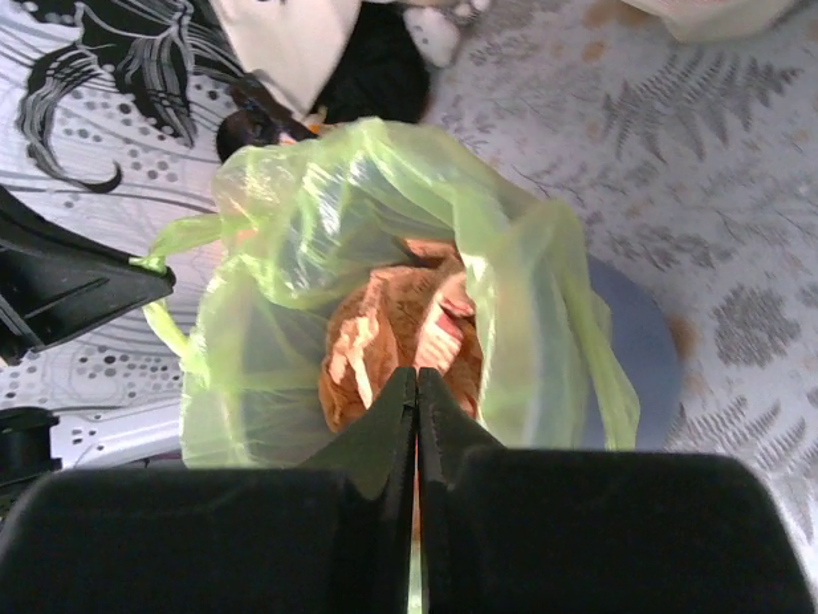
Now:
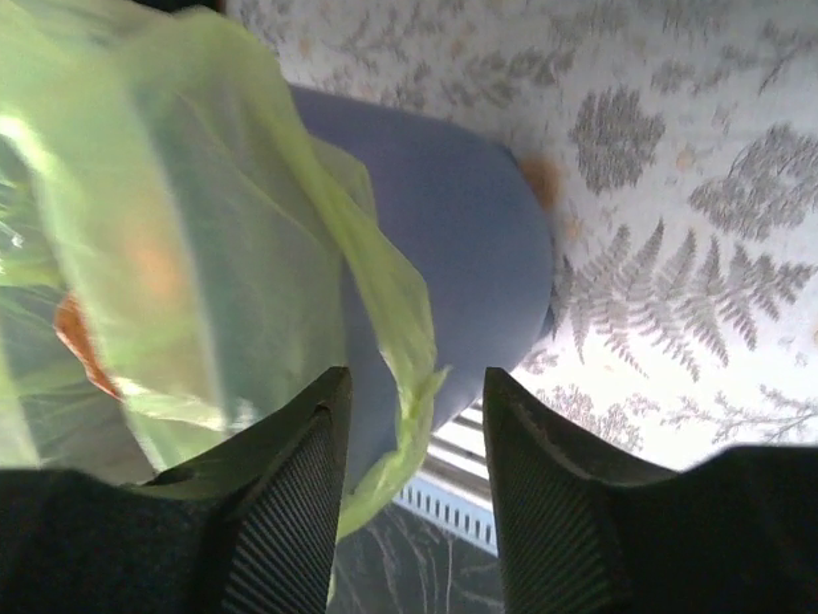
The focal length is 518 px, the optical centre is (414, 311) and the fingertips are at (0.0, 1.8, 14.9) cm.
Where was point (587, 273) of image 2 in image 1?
[699, 425]
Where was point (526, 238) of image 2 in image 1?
[664, 381]
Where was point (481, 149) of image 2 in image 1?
[637, 297]
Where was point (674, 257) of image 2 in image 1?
[782, 438]
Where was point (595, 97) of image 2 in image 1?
[745, 289]
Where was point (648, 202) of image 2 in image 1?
[771, 385]
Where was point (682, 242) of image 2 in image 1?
[792, 427]
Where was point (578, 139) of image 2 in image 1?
[721, 316]
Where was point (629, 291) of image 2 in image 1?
[734, 450]
